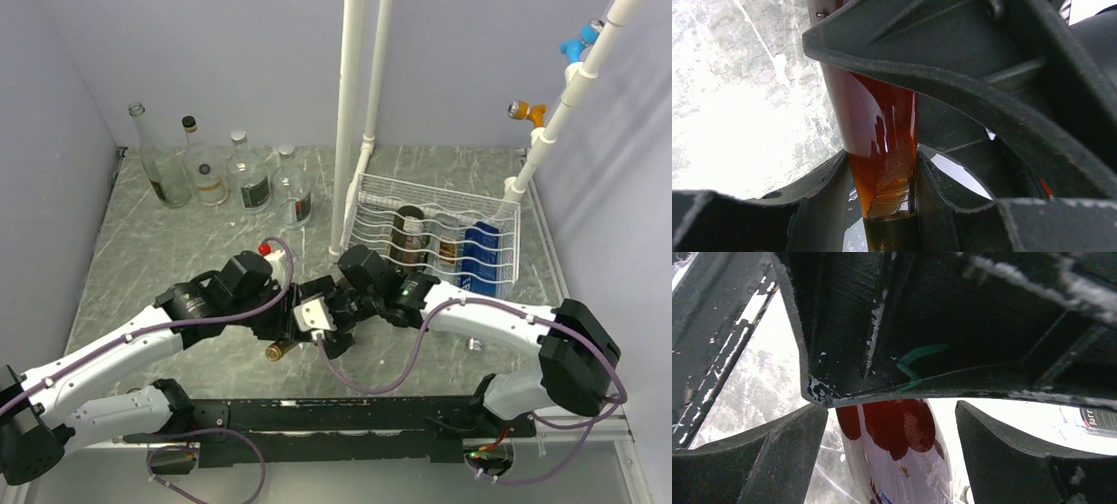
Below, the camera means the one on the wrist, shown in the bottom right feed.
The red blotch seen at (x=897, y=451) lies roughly 2 inches from the fingertips.
